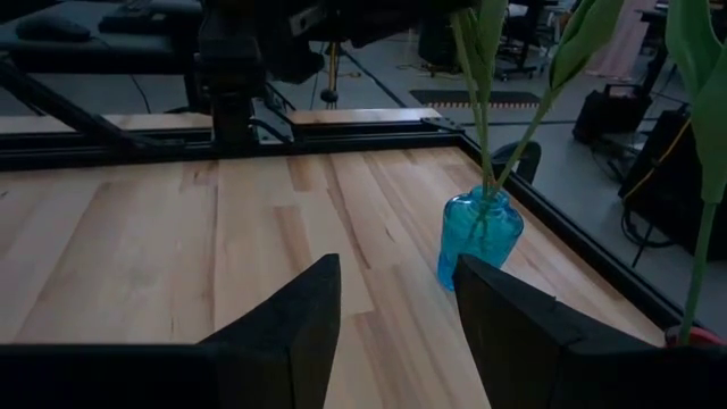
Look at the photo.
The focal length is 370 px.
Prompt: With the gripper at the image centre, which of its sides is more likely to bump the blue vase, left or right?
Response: Right

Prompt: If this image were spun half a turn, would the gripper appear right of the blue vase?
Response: Yes

